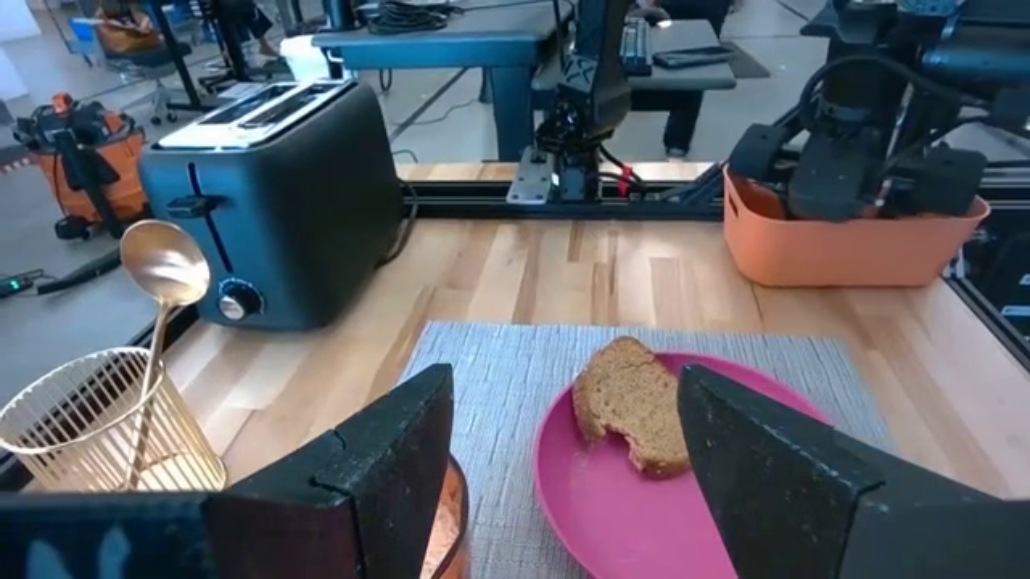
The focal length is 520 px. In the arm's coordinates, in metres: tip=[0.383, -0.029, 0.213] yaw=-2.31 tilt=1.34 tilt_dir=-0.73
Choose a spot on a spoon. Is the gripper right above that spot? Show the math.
Spoon: at (163, 266)
Spot straight below the gripper: below the image
Offset right in the image ≈ -0.213 m
Offset up in the image ≈ 0.170 m
Image right, in the arm's axes = (cos(yaw), sin(yaw)) = (cos(-2.31), sin(-2.31)) = (-0.674, -0.739)
Image up, in the arm's axes = (-sin(yaw), cos(yaw)) = (0.739, -0.674)
Move = offset right * image right + offset up * image up = -0.213 * (-0.674, -0.739) + 0.170 * (0.739, -0.674) = (0.269, 0.043) m
Target = tip + move = (0.383, -0.029) + (0.269, 0.043) = (0.652, 0.014) m
Distance to move = sqrt(0.269^2 + 0.043^2) = 0.272 m
Lined up (within 0.02 m)? 0.272 >= 0.02, so no
